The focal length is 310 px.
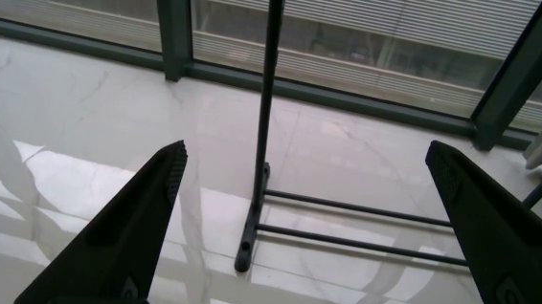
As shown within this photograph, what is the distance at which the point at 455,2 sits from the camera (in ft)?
4.121

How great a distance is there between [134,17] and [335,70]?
3.326ft

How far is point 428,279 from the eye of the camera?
0.858 metres

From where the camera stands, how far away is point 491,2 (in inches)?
48.34

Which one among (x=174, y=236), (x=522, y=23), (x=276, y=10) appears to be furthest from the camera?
(x=522, y=23)

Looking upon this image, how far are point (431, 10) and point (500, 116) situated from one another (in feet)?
1.784

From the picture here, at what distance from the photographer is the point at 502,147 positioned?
140.4cm

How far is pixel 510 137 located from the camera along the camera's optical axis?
54.06 inches

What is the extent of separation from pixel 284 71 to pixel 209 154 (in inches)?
25.64

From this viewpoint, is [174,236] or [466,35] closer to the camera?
[174,236]

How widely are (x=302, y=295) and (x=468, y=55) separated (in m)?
1.255

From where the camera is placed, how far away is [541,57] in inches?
45.45

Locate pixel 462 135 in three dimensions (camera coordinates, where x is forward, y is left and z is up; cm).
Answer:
(146.0, -90.9, 7.9)

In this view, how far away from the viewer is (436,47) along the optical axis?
4.472 feet

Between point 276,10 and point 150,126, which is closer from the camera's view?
point 276,10

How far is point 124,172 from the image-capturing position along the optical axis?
1.045 m

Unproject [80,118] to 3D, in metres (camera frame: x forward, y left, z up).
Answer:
(1.251, 0.750, 0.134)

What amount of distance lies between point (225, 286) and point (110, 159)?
0.632 metres

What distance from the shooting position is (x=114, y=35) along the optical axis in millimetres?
1628

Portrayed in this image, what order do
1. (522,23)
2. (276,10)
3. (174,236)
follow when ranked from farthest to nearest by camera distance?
(522,23) → (174,236) → (276,10)

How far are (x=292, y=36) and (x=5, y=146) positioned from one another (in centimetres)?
120.6

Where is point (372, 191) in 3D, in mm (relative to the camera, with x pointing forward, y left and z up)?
(1094, -360, -141)

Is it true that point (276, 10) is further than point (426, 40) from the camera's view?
No
